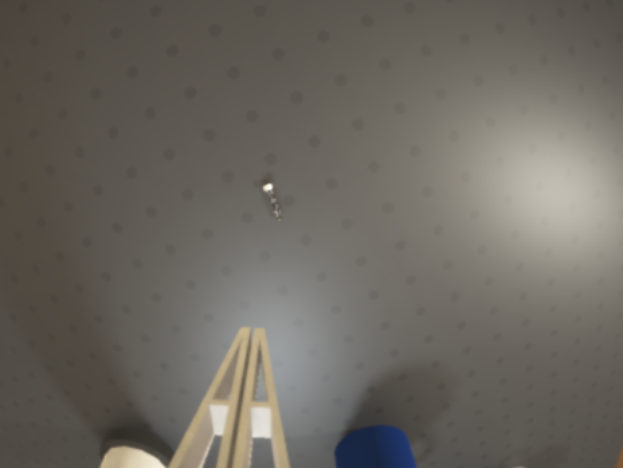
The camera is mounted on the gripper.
viewer distance to the bolt at pixel (x=269, y=190)	273 millimetres
farther from camera (the spot at (x=104, y=444) vs the spot at (x=226, y=4))	the spot at (x=104, y=444)
the spot at (x=572, y=49) distance to camera	251 millimetres
distance camera to the spot at (x=368, y=186)	282 millimetres
farther from viewpoint the spot at (x=118, y=145) vs the spot at (x=34, y=392)	the spot at (x=34, y=392)
